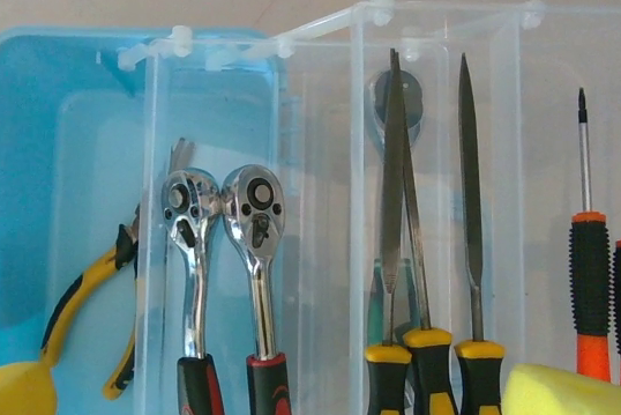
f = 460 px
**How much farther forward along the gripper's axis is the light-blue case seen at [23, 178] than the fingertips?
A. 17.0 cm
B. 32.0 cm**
A.

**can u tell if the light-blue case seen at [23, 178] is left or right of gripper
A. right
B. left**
B.

